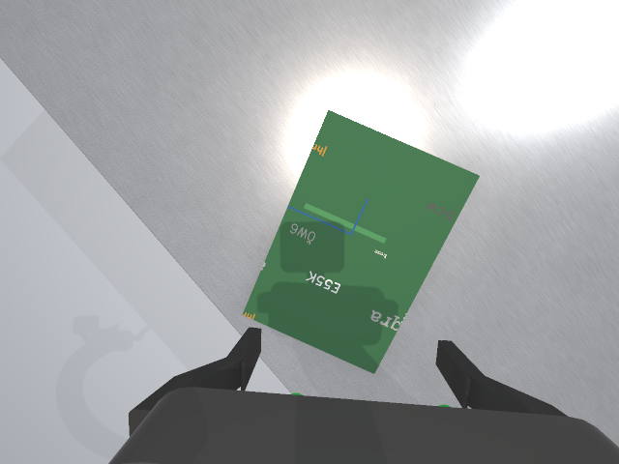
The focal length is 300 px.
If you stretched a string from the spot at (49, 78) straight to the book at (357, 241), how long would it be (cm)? approximately 37.7 cm
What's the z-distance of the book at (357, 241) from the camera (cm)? approximately 31.7 cm
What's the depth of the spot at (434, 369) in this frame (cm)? approximately 34.2 cm
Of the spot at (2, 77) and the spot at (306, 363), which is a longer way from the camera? the spot at (2, 77)
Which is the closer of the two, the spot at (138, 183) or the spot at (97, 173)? the spot at (138, 183)
